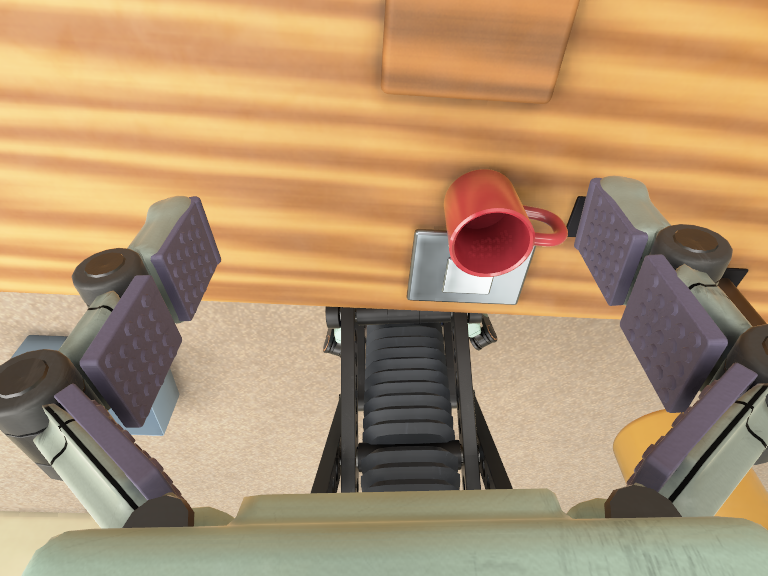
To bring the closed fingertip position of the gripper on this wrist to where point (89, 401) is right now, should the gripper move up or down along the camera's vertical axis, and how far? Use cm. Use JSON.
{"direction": "down", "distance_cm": 3.9}

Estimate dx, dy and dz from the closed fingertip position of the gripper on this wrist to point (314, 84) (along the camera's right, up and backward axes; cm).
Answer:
(-5.6, 13.7, -23.0)

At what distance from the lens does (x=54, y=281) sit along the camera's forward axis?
0.499m

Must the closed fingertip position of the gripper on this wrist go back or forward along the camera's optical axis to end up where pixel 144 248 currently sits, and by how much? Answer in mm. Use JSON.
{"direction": "back", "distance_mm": 25}

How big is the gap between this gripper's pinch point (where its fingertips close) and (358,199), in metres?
0.304

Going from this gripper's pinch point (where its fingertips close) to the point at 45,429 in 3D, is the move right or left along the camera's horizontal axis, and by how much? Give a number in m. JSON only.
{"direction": "left", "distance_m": 0.062}

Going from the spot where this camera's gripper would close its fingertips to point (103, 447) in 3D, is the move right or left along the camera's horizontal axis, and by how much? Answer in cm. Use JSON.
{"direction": "left", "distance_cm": 4.7}

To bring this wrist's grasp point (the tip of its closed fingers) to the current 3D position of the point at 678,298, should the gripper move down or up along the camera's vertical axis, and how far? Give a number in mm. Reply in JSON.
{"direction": "down", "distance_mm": 22}

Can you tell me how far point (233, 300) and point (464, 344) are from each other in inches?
15.22

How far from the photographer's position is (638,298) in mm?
107

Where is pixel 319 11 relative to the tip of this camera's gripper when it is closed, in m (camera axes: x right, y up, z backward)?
(-0.048, 0.174, -0.197)

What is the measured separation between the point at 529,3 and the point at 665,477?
33.4cm

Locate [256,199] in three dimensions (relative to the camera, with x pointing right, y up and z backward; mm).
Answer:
(-116, 81, -435)

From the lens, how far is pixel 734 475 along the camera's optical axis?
7.2 centimetres

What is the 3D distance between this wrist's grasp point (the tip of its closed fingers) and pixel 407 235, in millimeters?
325

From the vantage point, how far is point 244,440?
6.837ft

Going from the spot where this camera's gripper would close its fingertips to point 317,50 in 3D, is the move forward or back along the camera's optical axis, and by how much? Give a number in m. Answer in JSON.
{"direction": "forward", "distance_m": 0.214}

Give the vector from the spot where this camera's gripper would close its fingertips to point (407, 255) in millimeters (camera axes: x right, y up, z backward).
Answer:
(21, 12, -339)

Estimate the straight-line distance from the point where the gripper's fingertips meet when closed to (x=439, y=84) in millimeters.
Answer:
252

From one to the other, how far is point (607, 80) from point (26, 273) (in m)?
0.572
